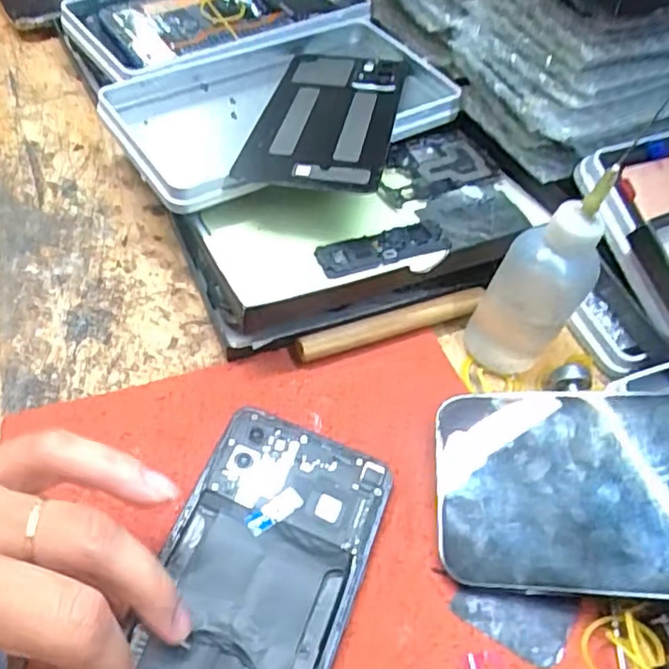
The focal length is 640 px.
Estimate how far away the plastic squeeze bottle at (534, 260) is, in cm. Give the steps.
Endpoints: (620, 168), (475, 362)
Physical size: about 10.2 cm
Size in pixels = sqrt((620 - 475)^2 + (362 - 168)^2) = 242 px
Distance = focal length * physical size / size in pixels = 640 * 10.2 / 242 = 27.0 cm
